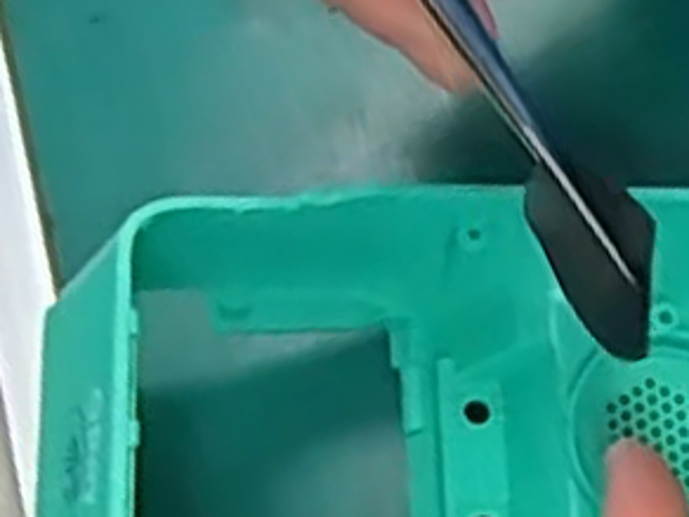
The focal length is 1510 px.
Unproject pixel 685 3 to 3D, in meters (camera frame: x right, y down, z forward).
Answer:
(0.073, -0.055, 0.318)

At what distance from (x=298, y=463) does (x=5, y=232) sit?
0.082 metres

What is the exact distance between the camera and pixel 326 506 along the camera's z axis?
0.289 metres

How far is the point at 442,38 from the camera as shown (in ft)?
0.691

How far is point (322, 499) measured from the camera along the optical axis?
0.950ft

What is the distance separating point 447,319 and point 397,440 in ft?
0.085

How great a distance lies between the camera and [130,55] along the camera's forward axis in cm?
34.1

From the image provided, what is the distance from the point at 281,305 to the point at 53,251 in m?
0.059

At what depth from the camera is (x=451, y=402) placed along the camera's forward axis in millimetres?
281

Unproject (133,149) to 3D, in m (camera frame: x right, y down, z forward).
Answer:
(-0.043, -0.023, 0.329)

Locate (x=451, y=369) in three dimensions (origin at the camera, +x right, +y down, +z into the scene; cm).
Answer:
(2.0, 2.1, 28.1)

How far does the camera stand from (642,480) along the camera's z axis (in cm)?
23.0

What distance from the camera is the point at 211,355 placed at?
299mm

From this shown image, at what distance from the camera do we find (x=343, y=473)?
0.953ft

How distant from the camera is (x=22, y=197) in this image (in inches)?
13.03
